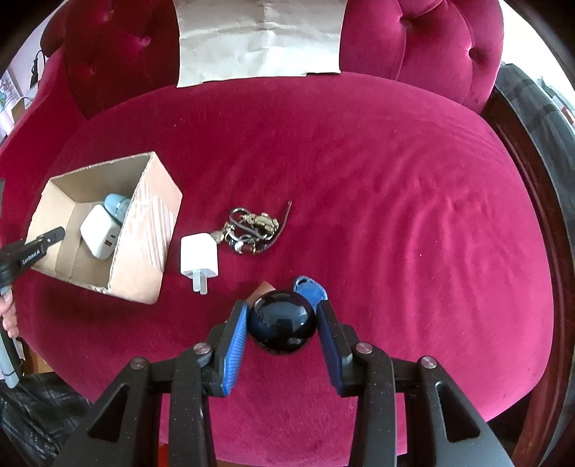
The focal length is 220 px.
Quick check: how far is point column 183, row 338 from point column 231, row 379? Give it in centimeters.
11.1 centimeters
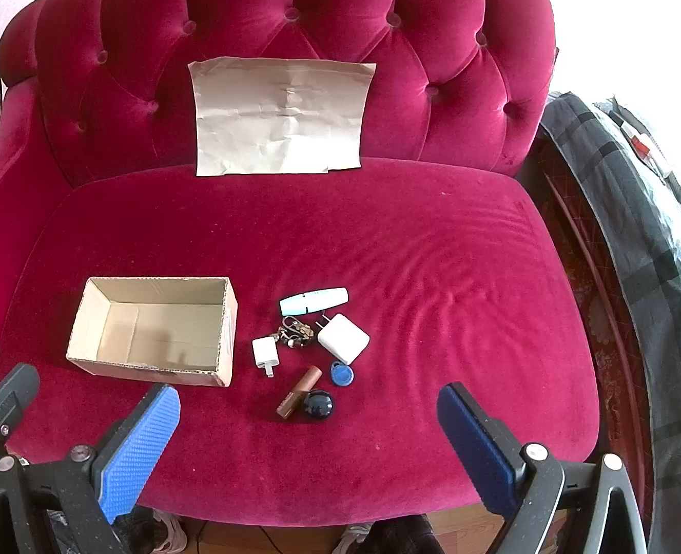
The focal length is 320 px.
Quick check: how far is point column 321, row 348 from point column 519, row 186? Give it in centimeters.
52.5 centimeters
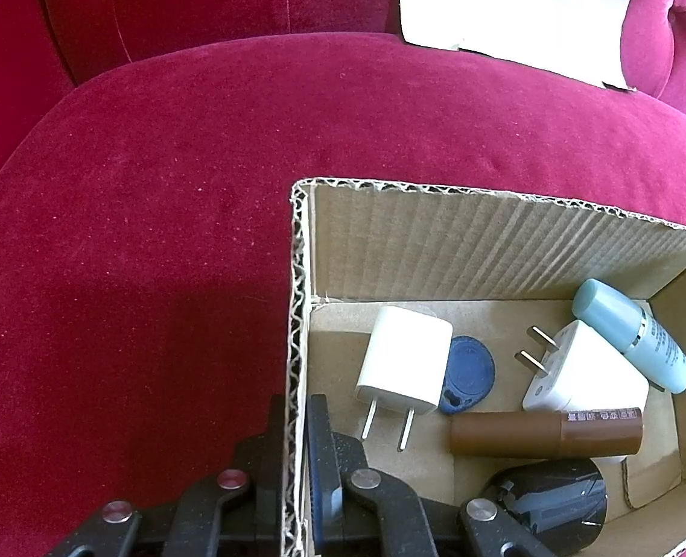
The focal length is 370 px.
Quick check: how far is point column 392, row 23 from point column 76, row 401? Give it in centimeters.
47.4 centimeters
